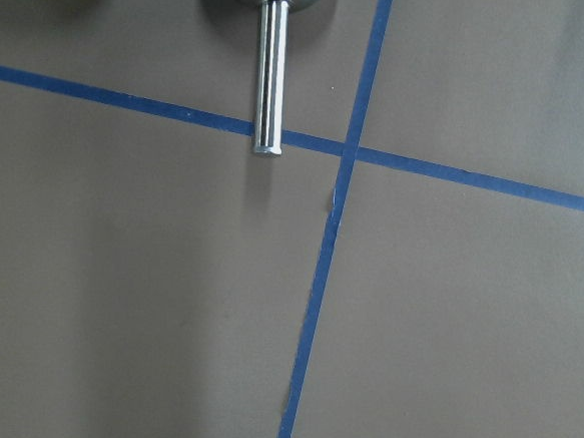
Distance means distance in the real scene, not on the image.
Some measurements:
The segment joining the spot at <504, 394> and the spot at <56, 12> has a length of 43.2 centimetres.
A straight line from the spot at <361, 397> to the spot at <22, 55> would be 34.8 centimetres long.
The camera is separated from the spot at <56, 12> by 31.9 centimetres.
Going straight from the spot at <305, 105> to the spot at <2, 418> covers 32.2 centimetres.
